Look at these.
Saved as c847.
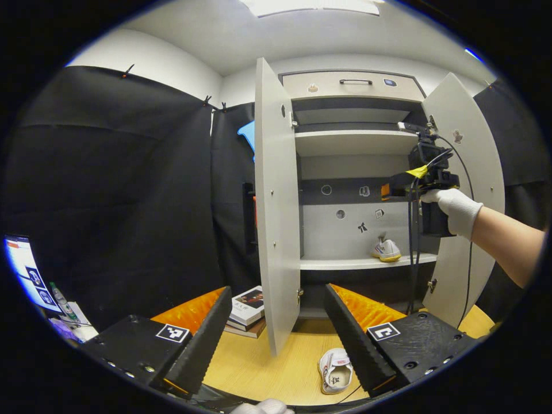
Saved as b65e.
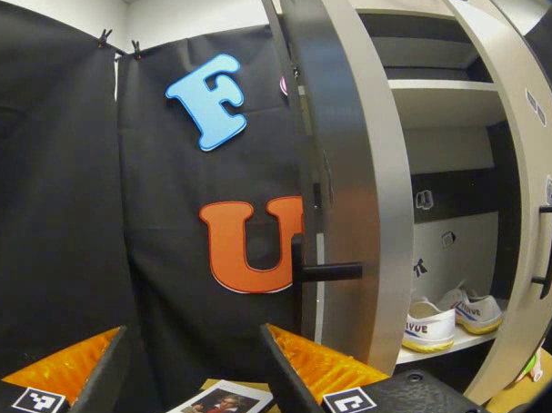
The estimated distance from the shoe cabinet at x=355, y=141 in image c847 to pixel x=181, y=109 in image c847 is nine hundred thirty-two millimetres.
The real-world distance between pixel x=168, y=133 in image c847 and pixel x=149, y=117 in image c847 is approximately one hundred fifty-seven millimetres.
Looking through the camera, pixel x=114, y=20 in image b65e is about one thousand one hundred forty-five millimetres away.
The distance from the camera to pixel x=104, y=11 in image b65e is one thousand fifty-four millimetres.
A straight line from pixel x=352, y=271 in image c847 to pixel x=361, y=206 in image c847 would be three hundred thirteen millimetres long.
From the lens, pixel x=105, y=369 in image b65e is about eighty-five millimetres away.
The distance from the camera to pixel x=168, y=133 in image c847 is seven hundred sixty-nine millimetres.
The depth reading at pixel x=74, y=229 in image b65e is six hundred eighteen millimetres.
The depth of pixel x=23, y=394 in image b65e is forty-six millimetres.
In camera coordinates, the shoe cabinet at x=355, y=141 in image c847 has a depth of five hundred seventeen millimetres.
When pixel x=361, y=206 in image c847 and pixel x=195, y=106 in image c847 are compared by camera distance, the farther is pixel x=195, y=106 in image c847.
